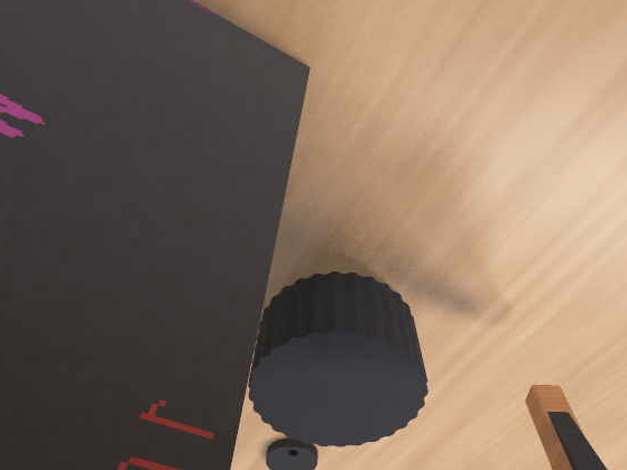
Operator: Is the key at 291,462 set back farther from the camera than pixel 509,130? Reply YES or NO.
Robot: YES
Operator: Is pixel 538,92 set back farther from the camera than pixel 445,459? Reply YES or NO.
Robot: NO
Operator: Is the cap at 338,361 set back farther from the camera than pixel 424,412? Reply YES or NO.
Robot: NO
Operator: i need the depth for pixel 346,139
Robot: 10.3 cm
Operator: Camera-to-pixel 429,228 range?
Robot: 11.5 cm
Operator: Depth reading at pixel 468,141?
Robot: 10.1 cm
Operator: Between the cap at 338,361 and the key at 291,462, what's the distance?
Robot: 8.3 cm
